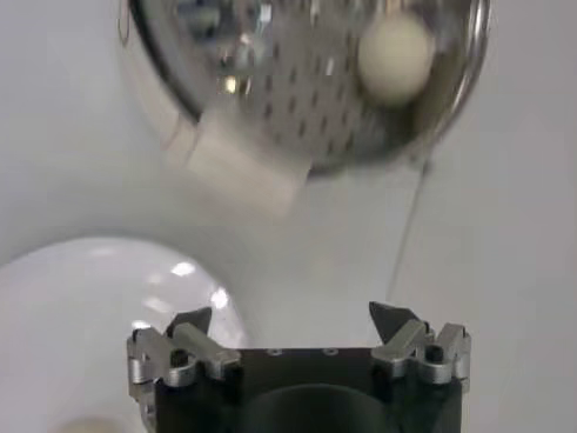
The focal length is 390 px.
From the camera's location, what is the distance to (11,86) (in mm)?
353

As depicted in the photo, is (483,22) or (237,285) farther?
(237,285)

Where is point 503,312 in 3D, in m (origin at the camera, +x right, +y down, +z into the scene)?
(0.376, 0.168, 0.688)

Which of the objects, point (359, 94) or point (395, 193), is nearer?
point (359, 94)

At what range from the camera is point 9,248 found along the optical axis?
1.160ft

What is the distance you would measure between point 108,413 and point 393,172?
466mm

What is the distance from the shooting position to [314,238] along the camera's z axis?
1.671ft

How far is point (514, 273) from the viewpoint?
698mm

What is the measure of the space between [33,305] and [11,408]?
0.099m

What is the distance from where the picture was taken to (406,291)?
581 millimetres

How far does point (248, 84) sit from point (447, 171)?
0.420m

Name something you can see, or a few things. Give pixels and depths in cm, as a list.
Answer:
- plate (38, 318): 36.3 cm
- steamer (284, 107): 32.0 cm

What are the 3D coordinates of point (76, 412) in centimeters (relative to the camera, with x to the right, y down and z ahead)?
(-21.4, 19.7, 38.1)

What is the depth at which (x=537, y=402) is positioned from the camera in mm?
738

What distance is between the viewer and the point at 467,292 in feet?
2.117

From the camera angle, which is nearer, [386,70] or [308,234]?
[386,70]

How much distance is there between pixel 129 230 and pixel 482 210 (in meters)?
0.553

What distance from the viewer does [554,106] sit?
28.91 inches
